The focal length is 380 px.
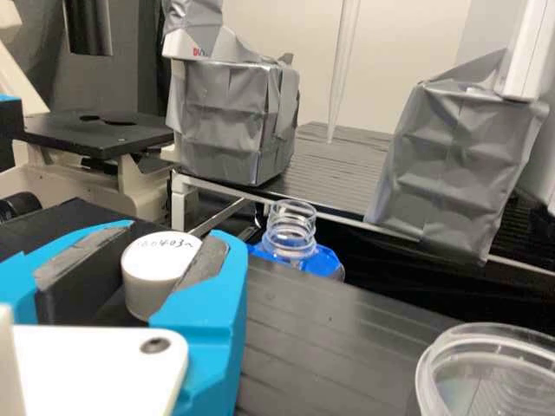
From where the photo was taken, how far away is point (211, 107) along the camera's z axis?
360mm

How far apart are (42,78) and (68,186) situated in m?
0.673

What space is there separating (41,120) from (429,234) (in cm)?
44.9

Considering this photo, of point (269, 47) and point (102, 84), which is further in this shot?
point (102, 84)

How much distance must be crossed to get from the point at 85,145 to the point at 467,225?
1.152 ft

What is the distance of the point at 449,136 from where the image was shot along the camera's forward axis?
26.9 centimetres

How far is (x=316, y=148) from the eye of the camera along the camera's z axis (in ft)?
1.915

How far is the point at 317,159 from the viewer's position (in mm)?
525

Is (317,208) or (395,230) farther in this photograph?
(317,208)

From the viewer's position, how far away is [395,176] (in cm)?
29.3

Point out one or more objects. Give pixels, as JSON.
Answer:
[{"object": "white cap", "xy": [159, 268]}]

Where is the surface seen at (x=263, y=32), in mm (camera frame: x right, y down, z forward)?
(-31, -395, 852)

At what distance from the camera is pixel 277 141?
1.262ft

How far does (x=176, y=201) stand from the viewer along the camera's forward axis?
0.418m

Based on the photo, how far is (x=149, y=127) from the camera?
1.540ft

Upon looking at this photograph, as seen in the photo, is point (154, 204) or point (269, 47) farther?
point (269, 47)

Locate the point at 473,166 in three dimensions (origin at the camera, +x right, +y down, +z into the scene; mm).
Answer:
(138, -30, 269)

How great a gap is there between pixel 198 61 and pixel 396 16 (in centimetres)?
53.2
